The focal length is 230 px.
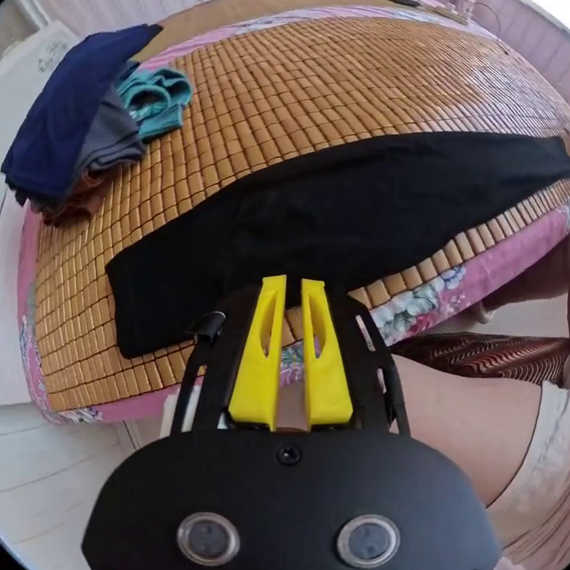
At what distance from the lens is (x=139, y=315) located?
38.4 centimetres

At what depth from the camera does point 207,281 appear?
37.3 centimetres

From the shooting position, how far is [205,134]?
45.9 centimetres

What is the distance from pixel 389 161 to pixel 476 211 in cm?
20.7

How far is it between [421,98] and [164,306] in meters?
0.812

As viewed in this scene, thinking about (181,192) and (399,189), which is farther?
(181,192)

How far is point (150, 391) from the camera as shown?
375 millimetres

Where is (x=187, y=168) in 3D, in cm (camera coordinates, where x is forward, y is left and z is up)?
(44.3, 22.3, 25.9)

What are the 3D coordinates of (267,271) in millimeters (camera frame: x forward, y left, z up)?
(355, 27, 21)

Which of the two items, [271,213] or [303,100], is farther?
[303,100]

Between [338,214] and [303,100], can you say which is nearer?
[338,214]

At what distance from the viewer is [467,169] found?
0.343 metres

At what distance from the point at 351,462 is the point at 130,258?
0.502 m

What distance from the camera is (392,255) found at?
0.338m

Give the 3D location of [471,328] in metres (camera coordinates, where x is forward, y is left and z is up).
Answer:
(0.919, -0.971, -0.239)

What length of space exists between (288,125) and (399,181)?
275 millimetres

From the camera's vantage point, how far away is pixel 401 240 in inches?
13.38

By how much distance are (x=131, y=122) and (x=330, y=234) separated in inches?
21.29

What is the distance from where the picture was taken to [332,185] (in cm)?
35.9

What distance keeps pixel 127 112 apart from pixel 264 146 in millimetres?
360

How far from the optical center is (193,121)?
1.557 ft
